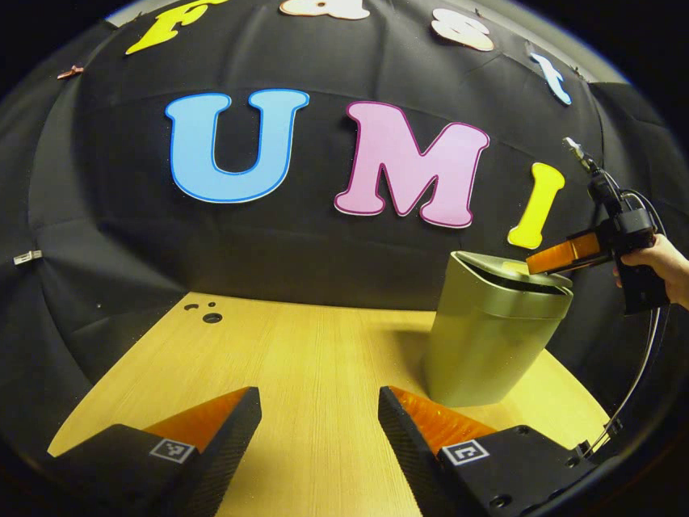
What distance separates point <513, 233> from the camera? Around 63.4 cm.
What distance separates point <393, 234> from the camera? Around 62.3 cm.
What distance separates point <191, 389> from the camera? Around 34.8 cm.
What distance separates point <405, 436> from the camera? Around 8.9 cm.
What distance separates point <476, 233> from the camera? Around 62.6 cm.
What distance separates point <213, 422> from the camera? Around 8.7 cm.
